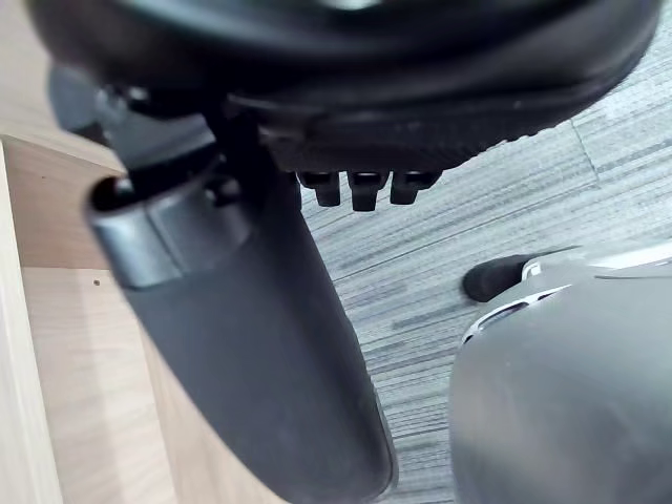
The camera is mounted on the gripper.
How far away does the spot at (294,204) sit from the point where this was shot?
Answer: 61 mm
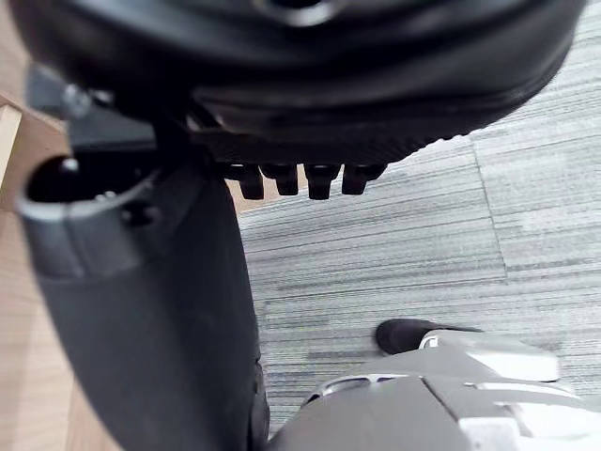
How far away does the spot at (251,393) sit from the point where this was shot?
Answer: 79 mm
